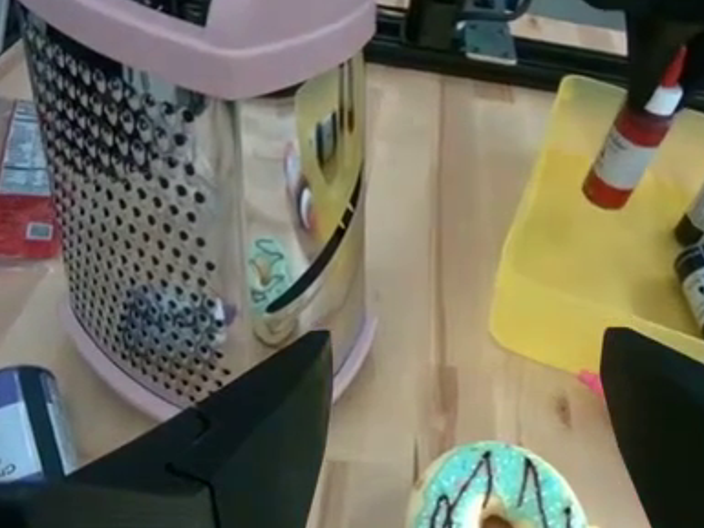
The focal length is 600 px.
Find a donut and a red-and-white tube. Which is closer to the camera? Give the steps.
Donut: pixel (490, 486), depth ≈ 26.9 cm
Red-and-white tube: pixel (640, 126), depth ≈ 37.9 cm
Comparison: 26.9 < 37.9
Closer to the camera: donut
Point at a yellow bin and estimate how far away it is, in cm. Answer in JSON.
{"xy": [584, 273], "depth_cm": 42.1}
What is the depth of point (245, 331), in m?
0.231
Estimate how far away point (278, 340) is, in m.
0.241
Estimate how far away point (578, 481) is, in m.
0.307
